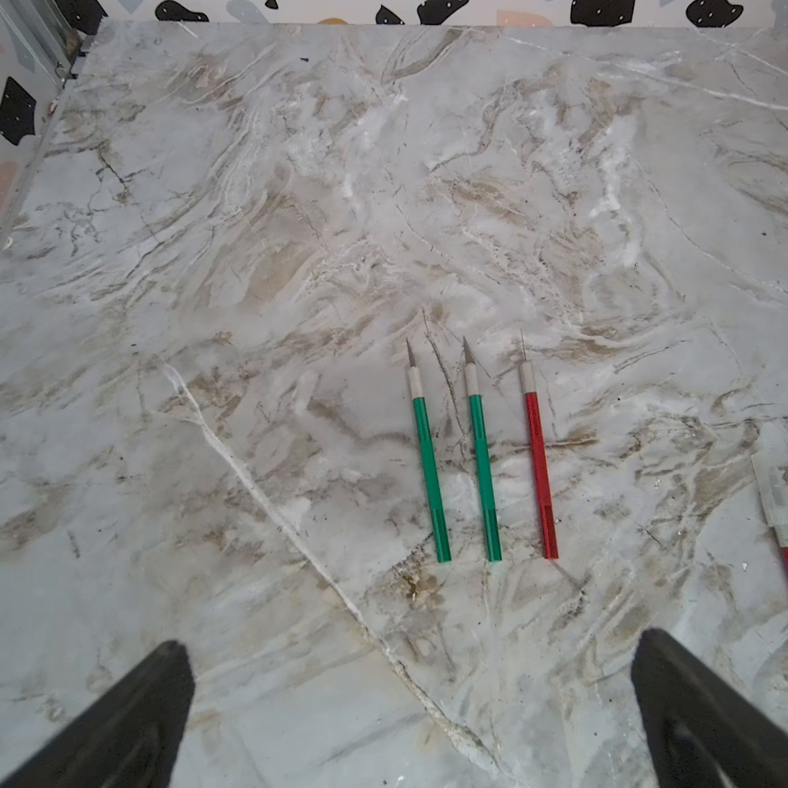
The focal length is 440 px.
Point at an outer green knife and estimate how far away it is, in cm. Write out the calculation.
Position in the image: (414, 373)
Edge pixels: (409, 340), (445, 562)
Apparent size = √((445 - 409)² + (562 - 340)²) = 225 px
Physical size ≈ 13.4 cm
Depth = focal length · physical size / apparent size = 440 · 13.4 / 225 = 26.2 cm
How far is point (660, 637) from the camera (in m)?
0.09
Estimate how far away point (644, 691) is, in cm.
9.0
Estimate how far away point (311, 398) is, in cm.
28.9
